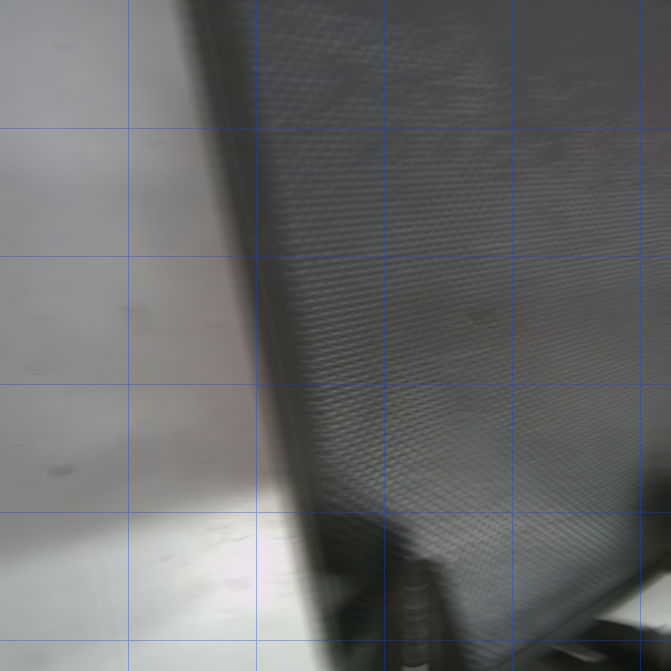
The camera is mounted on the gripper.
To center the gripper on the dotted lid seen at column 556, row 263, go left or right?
Right
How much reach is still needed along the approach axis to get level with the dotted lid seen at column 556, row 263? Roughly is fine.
About 6 cm
